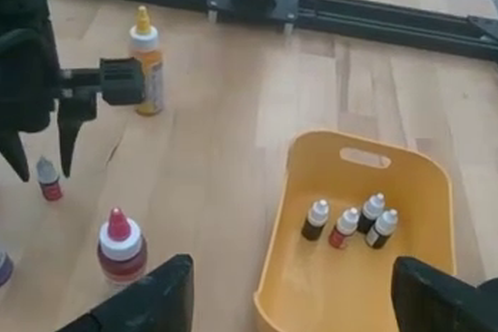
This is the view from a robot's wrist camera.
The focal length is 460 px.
- which direction does the red bottle @ (123, 242) need to be dragged to reach the yellow tray @ (320, 271), right or left?
1) right
2) left
- 1
- Does the yellow bottle @ (144, 36) need moving right or left to be centred horizontally in the frame?
1) left
2) right
- 2
- Would a robot that picked up the yellow bottle @ (144, 36) and carried it to the red bottle @ (123, 242) need to move it farther from the camera or closer to the camera?
1) farther
2) closer
- 2
- Considering only up and down in the image, which one takes the gripper away from the yellow bottle @ (144, 36)?
1) down
2) up
- 1
